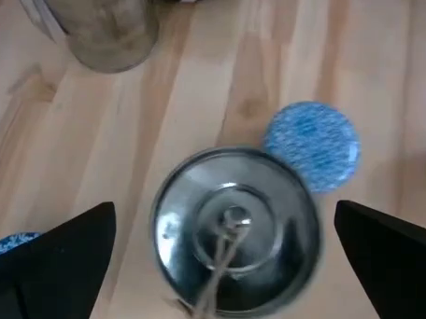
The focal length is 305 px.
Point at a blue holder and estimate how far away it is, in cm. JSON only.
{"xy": [310, 140], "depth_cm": 19.0}
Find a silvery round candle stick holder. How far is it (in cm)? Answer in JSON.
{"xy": [237, 245], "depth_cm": 13.1}
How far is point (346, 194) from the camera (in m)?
0.224
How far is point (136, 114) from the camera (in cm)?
23.8
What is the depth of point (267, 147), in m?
0.194
